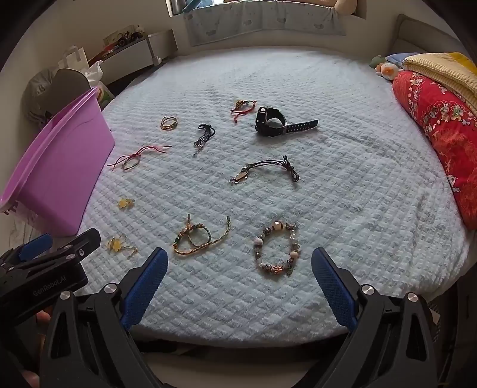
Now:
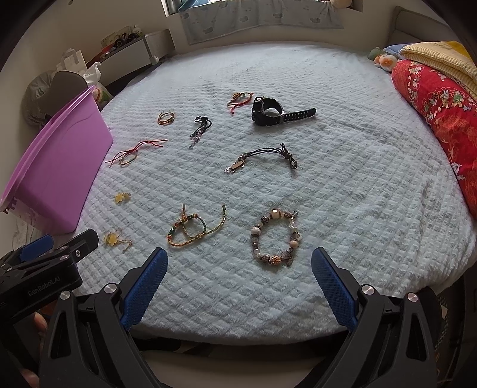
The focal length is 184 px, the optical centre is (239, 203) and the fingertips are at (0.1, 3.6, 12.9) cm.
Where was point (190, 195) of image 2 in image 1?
[195, 204]
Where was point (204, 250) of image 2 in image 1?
[208, 259]
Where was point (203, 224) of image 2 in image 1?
[208, 234]
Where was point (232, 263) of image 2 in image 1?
[236, 272]
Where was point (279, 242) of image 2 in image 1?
[280, 252]
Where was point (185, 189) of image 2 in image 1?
[190, 198]
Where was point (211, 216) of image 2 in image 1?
[216, 226]
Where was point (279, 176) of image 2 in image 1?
[281, 188]
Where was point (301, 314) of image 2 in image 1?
[300, 319]
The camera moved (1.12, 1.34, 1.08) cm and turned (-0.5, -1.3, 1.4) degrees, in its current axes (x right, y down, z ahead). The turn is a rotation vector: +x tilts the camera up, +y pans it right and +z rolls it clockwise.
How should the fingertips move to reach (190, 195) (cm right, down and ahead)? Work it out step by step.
Match in image 1: (195, 204)
Lens distortion: small
Without the rotation = (195, 204) rotated by (0.5, 1.3, -1.4) degrees = (199, 203)
Disparity in x = 199 − 190 = 9 px, too small to triangulate
Estimated depth ≈ 27.0 cm
Right of the camera ≈ -7.3 cm
Down from the camera ≈ -1.3 cm
From the fingertips = (right, down, depth) − fingertips = (-7.3, -1.3, 27.0) − (0.1, 3.6, 12.9) = (-7.4, -4.9, 14.1) cm
Is that point where the fingertips would close? no
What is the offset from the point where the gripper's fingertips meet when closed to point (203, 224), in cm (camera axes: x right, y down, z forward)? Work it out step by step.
Match in image 1: (208, 234)
Lens distortion: small
Without the rotation = (208, 234) rotated by (0.5, 1.3, -1.4) degrees = (213, 233)
Disparity in x = 213 − 203 = 10 px
Pixels from centre = 213 − 239 = -26 px
Depth = (focal length × move right − pixels from centre × move ahead) / disparity = (184 × 1.12 − (-26) × 1.08) / 10 = (206.08 − (-28.08)) / 10 = 234.16 / 10 = 23.4 cm
Right of the camera = (x − centre x) × depth / focal length = (203 − 239) × 23.4 / 184 = -4.6 cm
Down from the camera = (y − centre y) × depth / focal length = (224 − 203) × 23.4 / 184 = 2.7 cm
From the fingertips = (right, down, depth) − fingertips = (-4.6, 2.7, 23.4) − (0.1, 3.6, 12.9) = (-4.7, -0.9, 10.5) cm
Is that point where the fingertips would close? no
